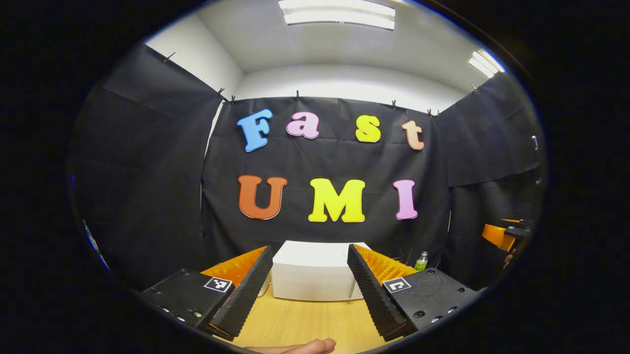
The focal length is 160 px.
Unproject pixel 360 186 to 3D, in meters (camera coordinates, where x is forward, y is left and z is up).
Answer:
(0.906, -0.283, -0.047)

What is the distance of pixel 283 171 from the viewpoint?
3.017ft

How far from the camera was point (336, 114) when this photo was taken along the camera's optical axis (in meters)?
0.99

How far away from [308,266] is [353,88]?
6.137 feet

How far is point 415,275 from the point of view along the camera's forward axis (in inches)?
2.69

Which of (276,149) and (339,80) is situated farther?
(339,80)

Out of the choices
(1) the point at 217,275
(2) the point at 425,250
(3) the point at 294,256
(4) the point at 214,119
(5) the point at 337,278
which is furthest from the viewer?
(4) the point at 214,119

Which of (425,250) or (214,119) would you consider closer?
(425,250)

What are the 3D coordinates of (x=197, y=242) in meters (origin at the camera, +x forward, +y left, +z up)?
(0.714, 0.722, -0.444)

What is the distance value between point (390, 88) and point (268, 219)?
6.102 ft

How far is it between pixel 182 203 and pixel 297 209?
27.19 inches

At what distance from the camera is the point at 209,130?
0.84 meters

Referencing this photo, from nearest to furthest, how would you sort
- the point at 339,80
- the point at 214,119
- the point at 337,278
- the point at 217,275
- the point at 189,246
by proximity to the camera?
the point at 217,275
the point at 337,278
the point at 189,246
the point at 214,119
the point at 339,80

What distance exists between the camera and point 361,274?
103 millimetres

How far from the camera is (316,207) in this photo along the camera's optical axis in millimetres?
881

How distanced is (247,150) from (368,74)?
1798mm

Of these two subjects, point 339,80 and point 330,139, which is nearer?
point 330,139

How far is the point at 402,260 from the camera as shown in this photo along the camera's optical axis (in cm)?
76.9

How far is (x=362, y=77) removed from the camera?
1.48 m

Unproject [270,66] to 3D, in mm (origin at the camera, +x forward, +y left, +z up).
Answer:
(1552, 578, 1747)

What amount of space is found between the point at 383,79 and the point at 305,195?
5.809 feet

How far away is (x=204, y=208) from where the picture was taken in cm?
80.6

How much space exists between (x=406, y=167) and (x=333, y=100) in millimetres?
750
